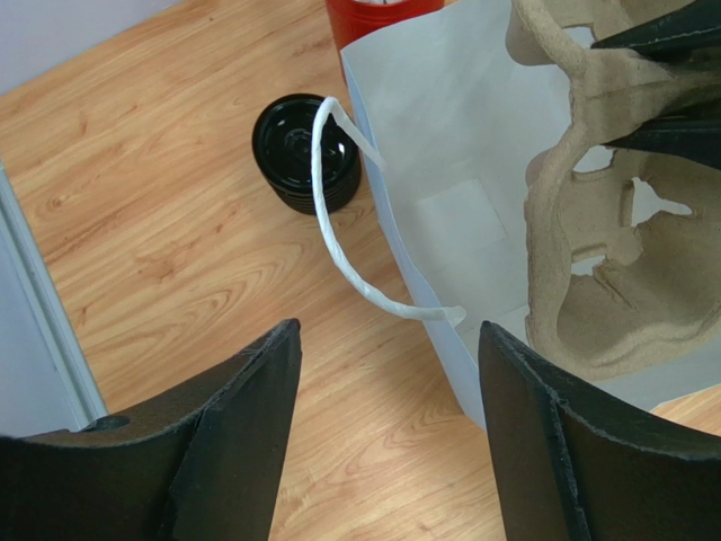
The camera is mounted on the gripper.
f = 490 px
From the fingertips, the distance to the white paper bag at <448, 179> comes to 0.35m.
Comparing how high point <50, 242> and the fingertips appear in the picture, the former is higher.
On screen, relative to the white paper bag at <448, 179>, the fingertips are lower.
